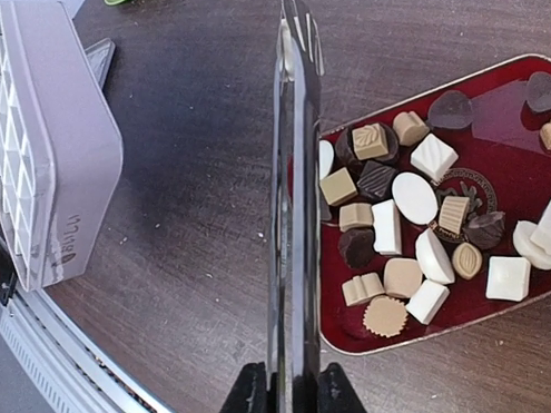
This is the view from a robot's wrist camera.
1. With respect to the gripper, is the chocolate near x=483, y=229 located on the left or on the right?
right
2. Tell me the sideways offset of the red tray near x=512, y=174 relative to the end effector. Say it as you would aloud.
right by one hundred sixty millimetres
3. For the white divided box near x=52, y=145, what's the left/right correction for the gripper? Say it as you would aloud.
left by one hundred twenty-five millimetres
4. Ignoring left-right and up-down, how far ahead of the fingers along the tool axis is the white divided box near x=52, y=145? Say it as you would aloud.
one hundred two millimetres
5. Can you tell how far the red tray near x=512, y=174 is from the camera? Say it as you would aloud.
two hundred thirty-nine millimetres
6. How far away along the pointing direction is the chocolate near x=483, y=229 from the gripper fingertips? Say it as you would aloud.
one hundred twenty-five millimetres
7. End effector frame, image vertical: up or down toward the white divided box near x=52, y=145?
up
